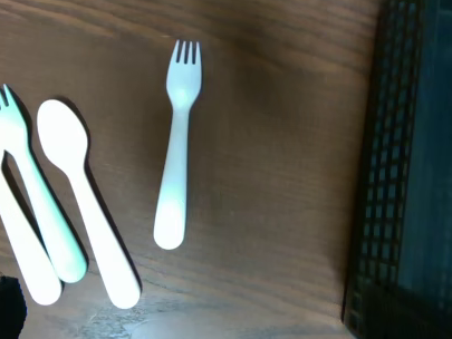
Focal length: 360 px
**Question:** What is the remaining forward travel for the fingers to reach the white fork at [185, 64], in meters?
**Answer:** 0.213 m.

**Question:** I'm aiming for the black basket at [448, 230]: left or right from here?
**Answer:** Right.

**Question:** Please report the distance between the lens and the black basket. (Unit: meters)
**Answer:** 0.268 m.

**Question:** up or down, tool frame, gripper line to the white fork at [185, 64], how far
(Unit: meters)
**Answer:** Up 0.022 m.

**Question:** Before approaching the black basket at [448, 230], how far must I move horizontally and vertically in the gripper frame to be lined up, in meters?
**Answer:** Right 0.195 m / down 0.087 m.

